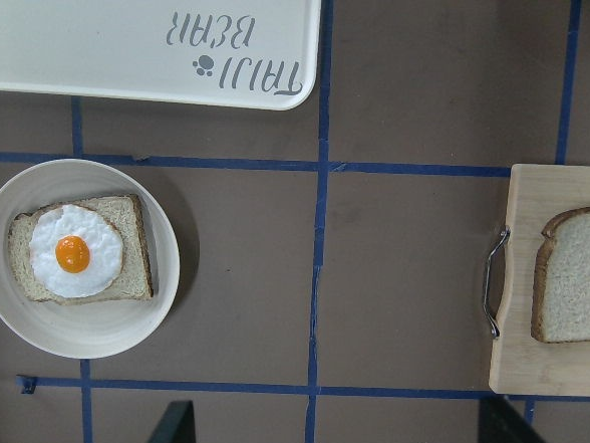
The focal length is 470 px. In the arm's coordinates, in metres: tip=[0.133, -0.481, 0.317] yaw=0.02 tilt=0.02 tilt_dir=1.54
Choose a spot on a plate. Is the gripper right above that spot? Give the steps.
Plate: pixel (101, 328)
Going straight down, the gripper lands at: (311, 268)
Error right in the picture ≈ -0.220 m
Error up in the picture ≈ -0.058 m
Picture right, in the arm's axes = (cos(yaw), sin(yaw)) = (cos(0.02), sin(0.02)) = (1.000, 0.020)
Picture up, in the arm's axes = (-sin(yaw), cos(yaw)) = (-0.020, 1.000)
Move = error right * picture right + error up * picture up = -0.220 * (1.000, 0.020) + (-0.058) * (-0.020, 1.000) = (-0.219, -0.062) m
Goal = tip + move = (0.133, -0.481) + (-0.219, -0.062) = (-0.086, -0.543) m
Distance to move = sqrt((-0.219)^2 + (-0.062)^2) = 0.228 m
Lined up (within 0.02 m)? 0.228 >= 0.02, so no
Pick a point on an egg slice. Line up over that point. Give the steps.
Egg slice: pixel (74, 245)
Going straight down, the gripper lands at: (311, 268)
Error right in the picture ≈ -0.227 m
Error up in the picture ≈ 0.034 m
Picture right, in the arm's axes = (cos(yaw), sin(yaw)) = (cos(0.02), sin(0.02)) = (1.000, 0.020)
Picture up, in the arm's axes = (-sin(yaw), cos(yaw)) = (-0.020, 1.000)
Move = error right * picture right + error up * picture up = -0.227 * (1.000, 0.020) + 0.034 * (-0.020, 1.000) = (-0.228, 0.029) m
Goal = tip + move = (0.133, -0.481) + (-0.228, 0.029) = (-0.095, -0.452) m
Distance to move = sqrt((-0.228)^2 + 0.029^2) = 0.230 m
Lined up already (within 0.02 m)? 0.230 >= 0.02, so no
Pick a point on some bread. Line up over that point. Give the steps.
Bread: pixel (119, 210)
Going straight down, the gripper lands at: (311, 268)
Error right in the picture ≈ -0.186 m
Error up in the picture ≈ 0.066 m
Picture right, in the arm's axes = (cos(yaw), sin(yaw)) = (cos(0.02), sin(0.02)) = (1.000, 0.020)
Picture up, in the arm's axes = (-sin(yaw), cos(yaw)) = (-0.020, 1.000)
Move = error right * picture right + error up * picture up = -0.186 * (1.000, 0.020) + 0.066 * (-0.020, 1.000) = (-0.187, 0.062) m
Goal = tip + move = (0.133, -0.481) + (-0.187, 0.062) = (-0.054, -0.419) m
Distance to move = sqrt((-0.187)^2 + 0.062^2) = 0.197 m
Lined up already (within 0.02 m)? 0.197 >= 0.02, so no
